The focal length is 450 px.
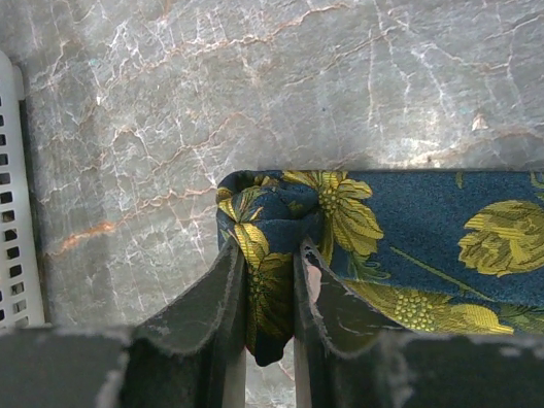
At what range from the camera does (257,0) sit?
16.1 centimetres

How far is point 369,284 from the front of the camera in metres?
0.144

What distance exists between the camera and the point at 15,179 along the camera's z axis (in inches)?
9.73

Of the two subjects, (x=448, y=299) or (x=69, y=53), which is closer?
(x=448, y=299)

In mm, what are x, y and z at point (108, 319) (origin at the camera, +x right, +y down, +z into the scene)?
(-89, 63, 246)

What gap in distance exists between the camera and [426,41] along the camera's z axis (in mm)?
131

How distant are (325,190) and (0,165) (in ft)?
0.618

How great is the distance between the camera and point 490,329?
126 millimetres

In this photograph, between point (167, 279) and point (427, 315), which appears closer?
point (427, 315)

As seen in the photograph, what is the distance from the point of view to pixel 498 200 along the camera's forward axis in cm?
12.0

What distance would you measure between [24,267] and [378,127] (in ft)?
0.709

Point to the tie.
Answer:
(493,240)

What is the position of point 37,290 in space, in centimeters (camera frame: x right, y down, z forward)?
(-13.9, 5.1, 26.5)

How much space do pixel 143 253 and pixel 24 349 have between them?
7.55 inches

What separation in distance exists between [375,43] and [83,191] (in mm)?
172

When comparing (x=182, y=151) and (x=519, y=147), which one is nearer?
(x=519, y=147)

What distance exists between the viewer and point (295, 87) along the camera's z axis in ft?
0.519

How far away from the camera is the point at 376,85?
142 millimetres
